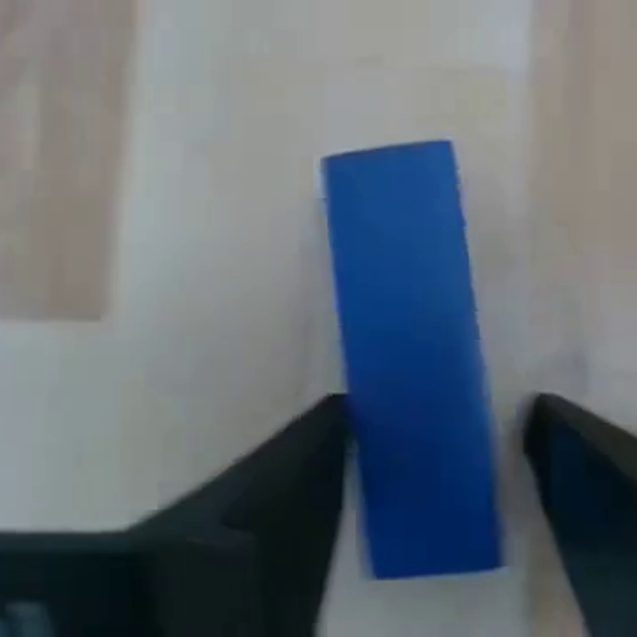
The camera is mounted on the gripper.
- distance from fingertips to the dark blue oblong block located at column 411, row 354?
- approx 0.020 metres
